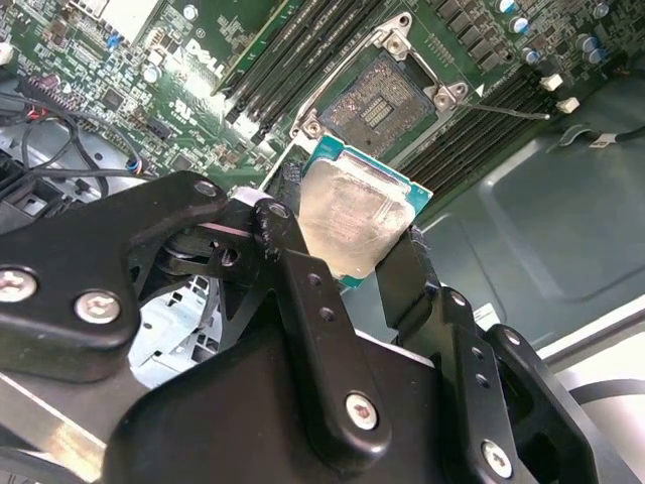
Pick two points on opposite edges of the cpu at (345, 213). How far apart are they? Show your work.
True size ≈ 4.1 cm
Edge pixels: (301, 187), (395, 242)
Apparent size = √((395 − 301)² + (242 − 187)²) = 109 px
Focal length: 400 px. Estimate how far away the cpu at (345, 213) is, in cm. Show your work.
Distance from the camera = focal length × true size / apparent size = 400 × 4.1 / 109 = 15.0 cm
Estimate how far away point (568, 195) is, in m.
0.228
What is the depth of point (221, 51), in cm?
24.3
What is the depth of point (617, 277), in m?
0.177
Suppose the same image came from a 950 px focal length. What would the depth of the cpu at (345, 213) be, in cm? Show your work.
Distance from the camera = focal length × true size / apparent size = 950 × 4.1 / 109 = 35.7 cm
